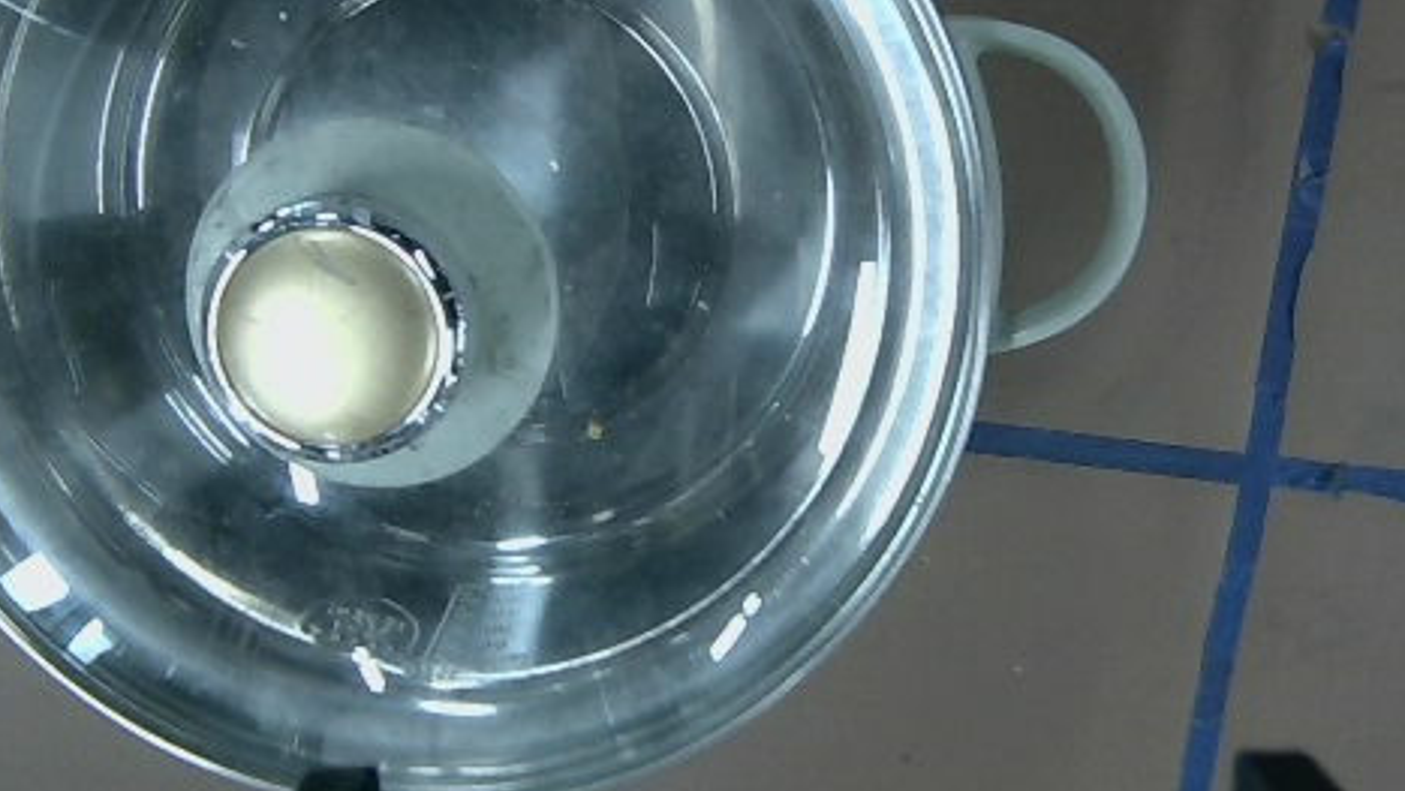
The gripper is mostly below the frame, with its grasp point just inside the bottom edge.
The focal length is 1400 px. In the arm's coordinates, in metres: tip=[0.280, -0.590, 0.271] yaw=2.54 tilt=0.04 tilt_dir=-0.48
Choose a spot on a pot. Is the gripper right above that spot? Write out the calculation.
Pot: pixel (410, 181)
Spot straight below the gripper: (778, 424)
Error right in the image ≈ -0.065 m
Error up in the image ≈ 0.067 m
Image right, in the arm's axes = (cos(yaw), sin(yaw)) = (cos(2.54), sin(2.54)) = (-0.824, 0.566)
Image up, in the arm's axes = (-sin(yaw), cos(yaw)) = (-0.566, -0.824)
Move = error right × image right + error up × image up = -0.065 × (-0.824, 0.566) + 0.067 × (-0.566, -0.824) = (0.016, -0.092) m
New position = tip + move = (0.280, -0.590) + (0.016, -0.092) = (0.296, -0.682) m
Length of the move = √(0.016² + (-0.092)²) = 0.093 m
Lined up (within 0.02 m)? 0.093 ≥ 0.02, so no
